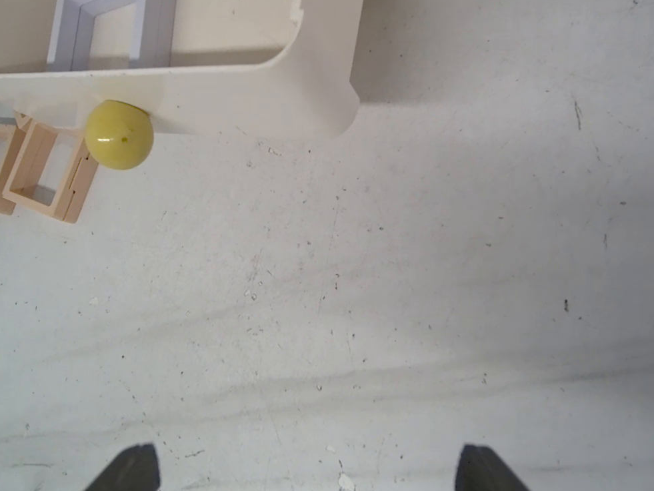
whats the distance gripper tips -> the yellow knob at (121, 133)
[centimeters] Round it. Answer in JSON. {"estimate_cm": 15}
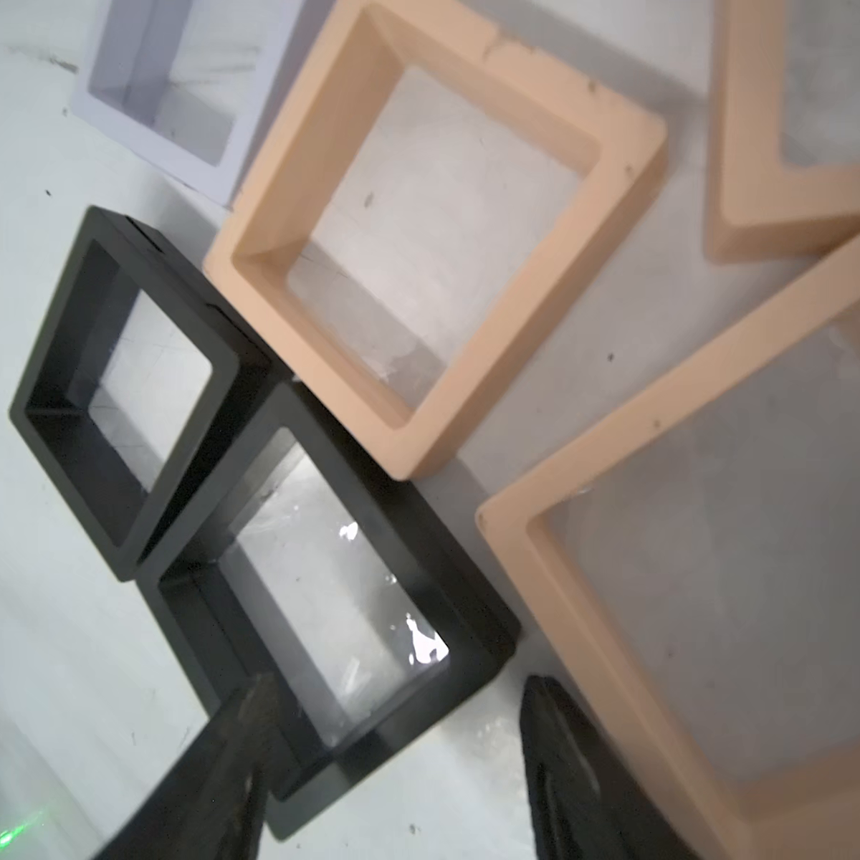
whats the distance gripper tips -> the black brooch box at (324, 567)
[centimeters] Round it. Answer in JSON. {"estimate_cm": 4}
